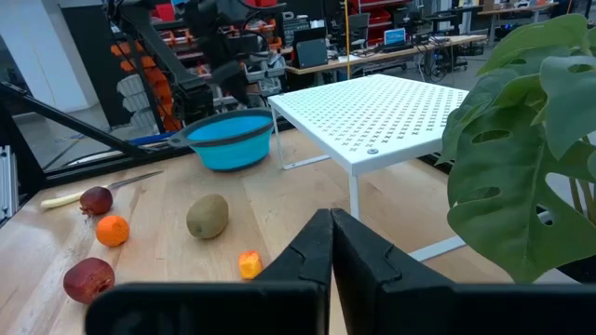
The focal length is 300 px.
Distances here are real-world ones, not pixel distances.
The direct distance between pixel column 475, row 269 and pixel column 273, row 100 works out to 359 millimeters.
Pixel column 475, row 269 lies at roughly 294 millimeters from the camera.
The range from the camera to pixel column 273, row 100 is 489 millimeters.
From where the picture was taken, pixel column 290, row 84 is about 2648 millimeters away.
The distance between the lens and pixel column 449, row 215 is 168 millimeters.
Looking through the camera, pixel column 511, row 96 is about 158 millimeters away.
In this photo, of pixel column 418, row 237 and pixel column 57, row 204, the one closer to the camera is pixel column 418, row 237.
